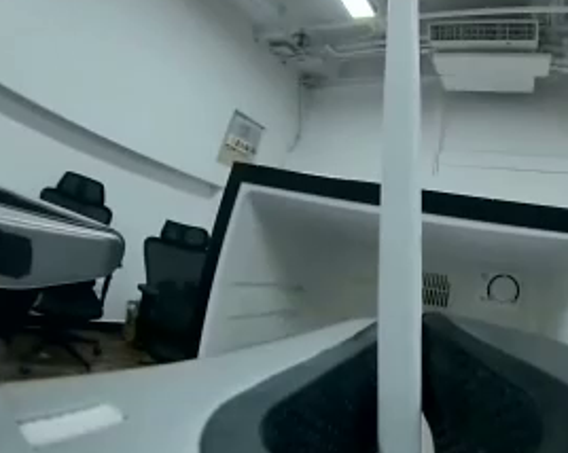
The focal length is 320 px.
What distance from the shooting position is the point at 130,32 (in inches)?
93.39

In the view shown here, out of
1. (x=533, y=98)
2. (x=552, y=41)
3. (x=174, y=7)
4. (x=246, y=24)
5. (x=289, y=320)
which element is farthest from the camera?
(x=246, y=24)

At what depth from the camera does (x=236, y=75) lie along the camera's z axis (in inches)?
124.38

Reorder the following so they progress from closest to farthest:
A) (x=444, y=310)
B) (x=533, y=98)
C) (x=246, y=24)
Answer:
1. (x=444, y=310)
2. (x=533, y=98)
3. (x=246, y=24)

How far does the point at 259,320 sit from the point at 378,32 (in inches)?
122.02

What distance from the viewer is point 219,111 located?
314.5cm

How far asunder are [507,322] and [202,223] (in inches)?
125.32

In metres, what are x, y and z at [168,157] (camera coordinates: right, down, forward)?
(-1.023, -0.563, 2.909)

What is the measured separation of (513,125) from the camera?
2234mm

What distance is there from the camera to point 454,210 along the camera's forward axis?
252 millimetres

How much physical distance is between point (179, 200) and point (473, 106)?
9.579 feet

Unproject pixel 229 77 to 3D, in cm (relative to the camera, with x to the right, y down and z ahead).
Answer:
(-60.5, -143.3, 311.6)

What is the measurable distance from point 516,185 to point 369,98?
6.154ft

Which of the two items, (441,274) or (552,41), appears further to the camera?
(552,41)

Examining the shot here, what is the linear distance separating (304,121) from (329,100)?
40.8 centimetres

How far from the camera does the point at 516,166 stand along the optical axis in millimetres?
2196

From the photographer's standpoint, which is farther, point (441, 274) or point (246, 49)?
point (246, 49)

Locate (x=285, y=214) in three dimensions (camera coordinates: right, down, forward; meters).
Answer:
(0.001, -0.013, 0.393)

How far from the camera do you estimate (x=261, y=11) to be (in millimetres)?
2842

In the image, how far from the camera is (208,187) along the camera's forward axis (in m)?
3.33

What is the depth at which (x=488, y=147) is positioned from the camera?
7.788 ft

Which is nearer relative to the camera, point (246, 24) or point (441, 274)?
point (441, 274)

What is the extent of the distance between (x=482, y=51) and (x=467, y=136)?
843 mm
